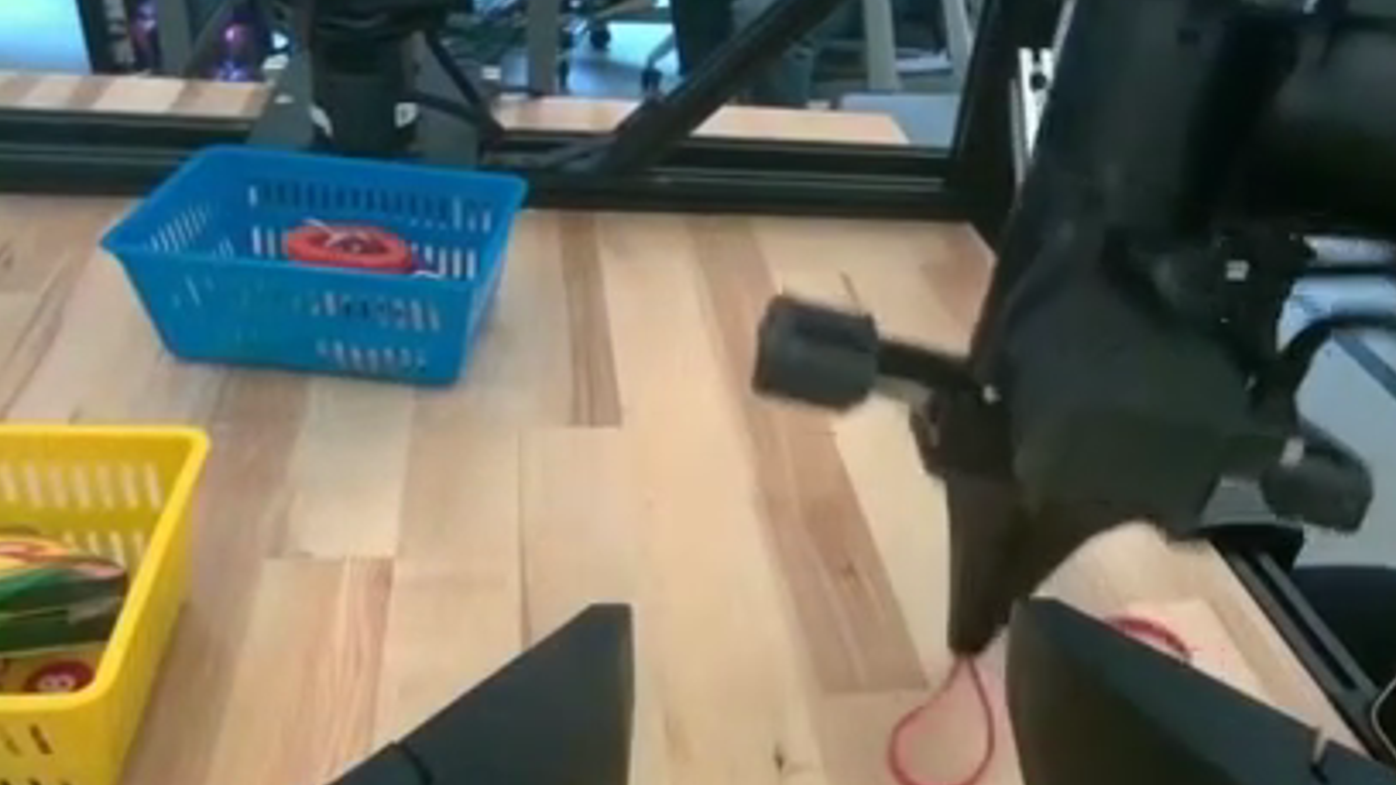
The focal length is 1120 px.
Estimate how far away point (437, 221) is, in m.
0.54
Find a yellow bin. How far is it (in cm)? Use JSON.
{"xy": [22, 752], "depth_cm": 27.3}
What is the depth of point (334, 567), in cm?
38.7
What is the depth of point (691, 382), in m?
0.51
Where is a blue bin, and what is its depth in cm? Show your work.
Position in the image: (241, 306)
Opposite edges: (104, 241), (496, 283)
Size in the image = √((496 - 104)² + (283 - 241)²) = 394 px
Actual size ≈ 15.4 cm
Depth = focal length × actual size / size in the image = 1120 × 15.4 / 394 = 43.8 cm
